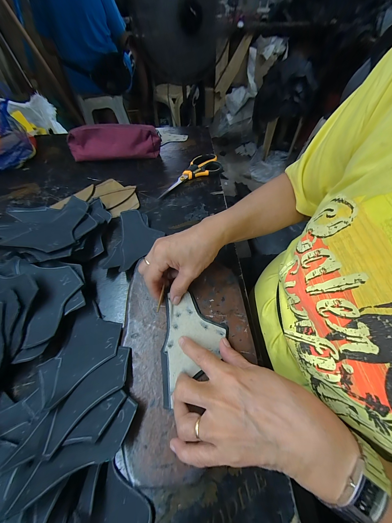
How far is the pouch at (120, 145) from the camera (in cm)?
52.4
